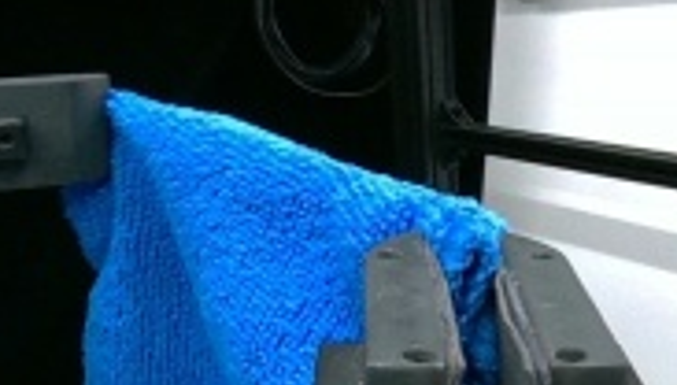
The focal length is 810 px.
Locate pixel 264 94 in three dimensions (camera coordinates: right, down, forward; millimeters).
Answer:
(-116, -155, 1315)

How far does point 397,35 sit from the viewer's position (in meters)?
1.278

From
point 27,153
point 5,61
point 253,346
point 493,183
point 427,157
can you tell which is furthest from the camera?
point 493,183

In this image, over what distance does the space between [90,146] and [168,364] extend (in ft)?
0.173

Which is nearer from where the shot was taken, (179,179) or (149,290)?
(179,179)

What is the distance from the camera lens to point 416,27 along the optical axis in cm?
125.4

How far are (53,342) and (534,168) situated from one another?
2.929 feet

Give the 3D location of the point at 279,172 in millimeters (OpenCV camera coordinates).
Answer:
(-9, -3, 134)

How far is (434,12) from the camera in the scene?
4.123 ft

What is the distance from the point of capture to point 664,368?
1.392 metres

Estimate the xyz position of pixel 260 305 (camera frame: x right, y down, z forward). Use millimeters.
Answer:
(-13, 19, 138)

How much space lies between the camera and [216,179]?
14.6cm

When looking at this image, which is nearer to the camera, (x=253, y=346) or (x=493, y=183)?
(x=253, y=346)

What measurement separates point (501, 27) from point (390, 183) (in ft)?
4.644

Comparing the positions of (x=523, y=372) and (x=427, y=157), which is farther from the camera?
(x=427, y=157)

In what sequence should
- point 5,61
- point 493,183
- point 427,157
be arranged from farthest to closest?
point 493,183 → point 427,157 → point 5,61

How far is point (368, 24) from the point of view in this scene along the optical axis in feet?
4.435

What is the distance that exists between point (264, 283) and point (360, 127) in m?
1.312

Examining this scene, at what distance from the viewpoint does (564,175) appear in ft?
4.790

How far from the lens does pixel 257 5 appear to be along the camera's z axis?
1.261 m

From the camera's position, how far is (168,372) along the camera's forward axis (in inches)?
6.97

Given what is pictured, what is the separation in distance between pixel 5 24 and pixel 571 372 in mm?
1094

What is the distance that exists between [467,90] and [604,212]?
339mm
